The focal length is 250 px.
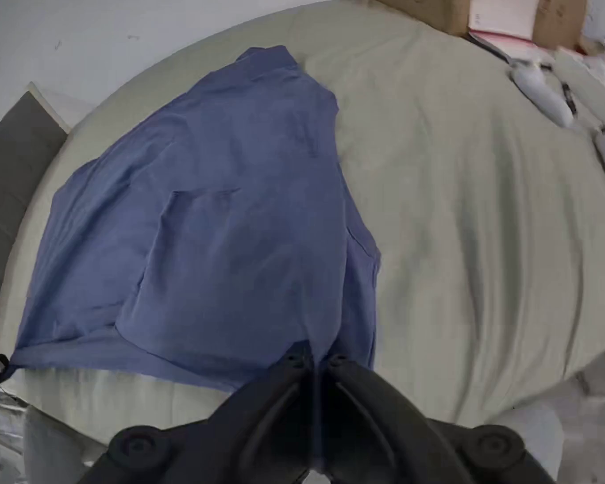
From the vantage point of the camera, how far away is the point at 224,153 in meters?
0.273

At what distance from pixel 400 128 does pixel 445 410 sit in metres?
0.257

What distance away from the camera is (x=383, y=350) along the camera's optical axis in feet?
0.497

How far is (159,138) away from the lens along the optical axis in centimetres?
32.0

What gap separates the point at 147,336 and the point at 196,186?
0.546 feet

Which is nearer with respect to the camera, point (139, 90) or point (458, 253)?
point (458, 253)

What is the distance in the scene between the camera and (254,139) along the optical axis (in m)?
0.269

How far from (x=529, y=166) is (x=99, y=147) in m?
0.796

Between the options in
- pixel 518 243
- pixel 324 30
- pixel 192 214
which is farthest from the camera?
pixel 324 30

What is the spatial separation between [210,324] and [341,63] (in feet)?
1.320

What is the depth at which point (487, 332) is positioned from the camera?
135 millimetres

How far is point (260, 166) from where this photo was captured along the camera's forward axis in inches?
9.95

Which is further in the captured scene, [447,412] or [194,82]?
[194,82]

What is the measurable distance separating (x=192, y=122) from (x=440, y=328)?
37.5 cm

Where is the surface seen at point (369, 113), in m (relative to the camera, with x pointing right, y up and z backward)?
(0.076, 0.148, -0.258)

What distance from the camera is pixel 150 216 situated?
0.269 metres

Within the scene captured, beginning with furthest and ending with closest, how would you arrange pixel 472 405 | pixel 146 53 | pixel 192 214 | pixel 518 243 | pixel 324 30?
pixel 146 53 > pixel 324 30 > pixel 192 214 > pixel 518 243 > pixel 472 405

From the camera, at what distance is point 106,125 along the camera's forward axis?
530mm

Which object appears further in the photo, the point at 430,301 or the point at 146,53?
the point at 146,53

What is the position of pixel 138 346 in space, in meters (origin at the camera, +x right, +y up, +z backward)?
(-0.161, -0.101, -0.200)

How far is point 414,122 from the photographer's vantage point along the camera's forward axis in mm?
237

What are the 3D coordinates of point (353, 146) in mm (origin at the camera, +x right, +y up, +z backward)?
(51, 96, -238)

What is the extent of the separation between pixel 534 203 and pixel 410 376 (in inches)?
7.44
